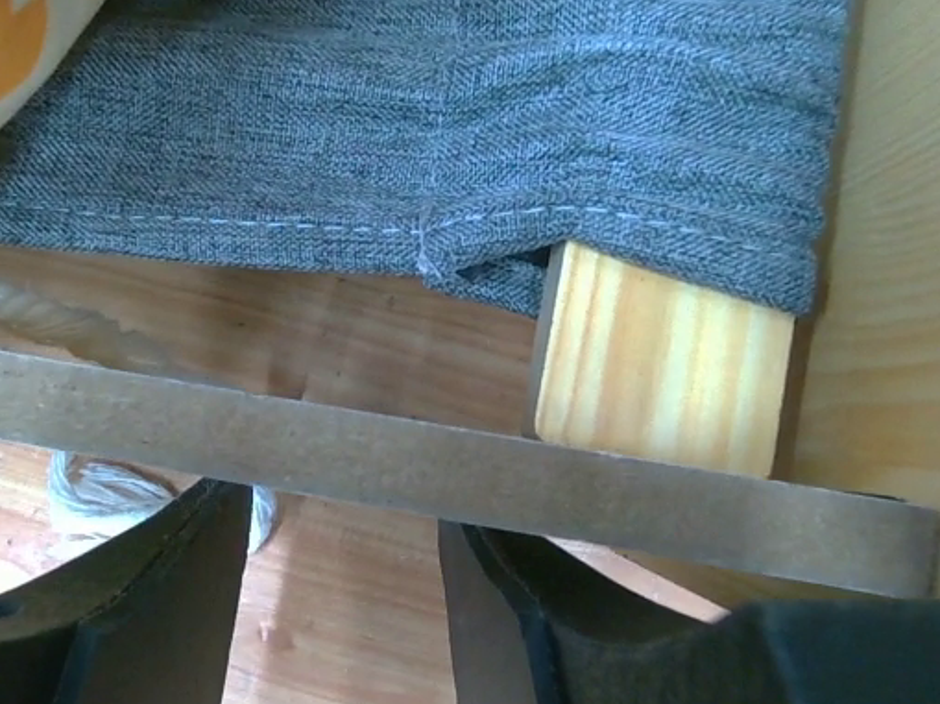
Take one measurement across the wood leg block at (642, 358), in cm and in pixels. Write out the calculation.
True size: about 3.3 cm
Opposite edges: (536, 337), (791, 389)
Size in the image = sqrt((791 - 536)^2 + (389 - 337)^2) = 260 px
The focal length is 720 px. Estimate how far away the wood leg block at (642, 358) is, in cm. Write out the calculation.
Distance = focal length * true size / size in the image = 720 * 3.3 / 260 = 9.1 cm
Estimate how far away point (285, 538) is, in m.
0.17
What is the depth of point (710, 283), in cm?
8.9
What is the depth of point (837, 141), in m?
0.09
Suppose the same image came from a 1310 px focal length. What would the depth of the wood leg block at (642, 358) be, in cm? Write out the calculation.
Distance = focal length * true size / size in the image = 1310 * 3.3 / 260 = 16.6 cm
